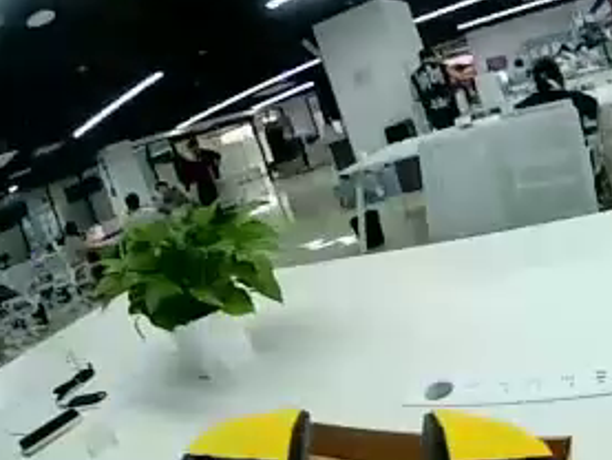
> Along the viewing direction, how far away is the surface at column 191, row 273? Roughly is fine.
79 cm
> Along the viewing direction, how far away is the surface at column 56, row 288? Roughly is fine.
536 cm
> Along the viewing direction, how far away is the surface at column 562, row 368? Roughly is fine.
50 cm
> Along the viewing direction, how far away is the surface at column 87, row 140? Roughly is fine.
521 cm
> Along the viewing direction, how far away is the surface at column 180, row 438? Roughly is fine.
68 cm
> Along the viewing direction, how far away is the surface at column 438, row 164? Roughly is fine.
120 cm
